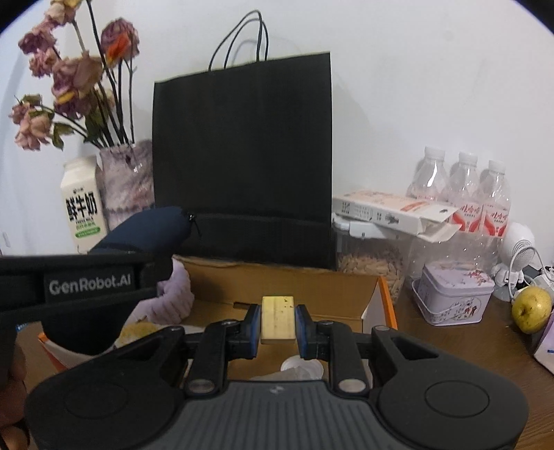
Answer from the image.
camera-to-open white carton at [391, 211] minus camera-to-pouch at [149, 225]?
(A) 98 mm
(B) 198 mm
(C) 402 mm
A
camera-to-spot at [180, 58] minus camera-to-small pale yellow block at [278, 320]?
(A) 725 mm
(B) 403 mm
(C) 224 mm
C
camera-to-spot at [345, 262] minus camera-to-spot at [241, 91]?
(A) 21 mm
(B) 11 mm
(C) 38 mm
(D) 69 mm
D
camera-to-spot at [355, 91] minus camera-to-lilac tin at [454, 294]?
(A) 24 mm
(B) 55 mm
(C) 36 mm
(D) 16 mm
B
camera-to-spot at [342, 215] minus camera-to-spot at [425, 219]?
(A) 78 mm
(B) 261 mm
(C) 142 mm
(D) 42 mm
A
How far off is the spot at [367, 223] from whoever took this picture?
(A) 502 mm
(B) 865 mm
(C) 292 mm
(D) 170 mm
C
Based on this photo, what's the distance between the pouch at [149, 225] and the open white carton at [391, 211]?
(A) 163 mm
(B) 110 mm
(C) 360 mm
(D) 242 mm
D
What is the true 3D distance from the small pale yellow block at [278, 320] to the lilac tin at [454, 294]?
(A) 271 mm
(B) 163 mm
A
